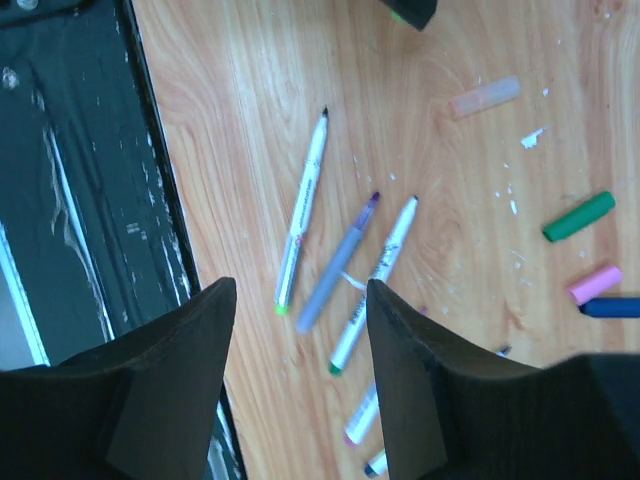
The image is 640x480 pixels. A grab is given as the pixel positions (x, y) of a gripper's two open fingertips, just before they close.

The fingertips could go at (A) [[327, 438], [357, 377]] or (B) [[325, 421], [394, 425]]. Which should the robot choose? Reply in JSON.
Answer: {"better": "B", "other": "misses"}

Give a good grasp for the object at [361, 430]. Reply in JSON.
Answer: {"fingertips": [[341, 405], [383, 427]]}

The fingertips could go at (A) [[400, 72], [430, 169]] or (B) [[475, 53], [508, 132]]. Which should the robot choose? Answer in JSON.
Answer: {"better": "B", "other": "misses"}

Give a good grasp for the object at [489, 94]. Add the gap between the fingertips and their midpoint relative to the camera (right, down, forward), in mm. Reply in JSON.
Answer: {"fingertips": [[475, 66], [492, 126]], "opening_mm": 37, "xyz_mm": [100, -84, 232]}

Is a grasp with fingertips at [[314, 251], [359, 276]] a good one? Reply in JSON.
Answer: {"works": true}

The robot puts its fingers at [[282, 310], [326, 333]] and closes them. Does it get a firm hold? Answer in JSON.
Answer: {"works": false, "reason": "off_balance"}

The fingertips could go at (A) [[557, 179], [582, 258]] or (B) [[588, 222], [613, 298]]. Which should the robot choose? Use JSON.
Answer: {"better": "A", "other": "finger_hits_object"}

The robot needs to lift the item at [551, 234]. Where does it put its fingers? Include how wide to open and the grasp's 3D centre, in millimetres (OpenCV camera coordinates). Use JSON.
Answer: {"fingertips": [[560, 195], [587, 239]], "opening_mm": 34, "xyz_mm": [161, -12, 241]}

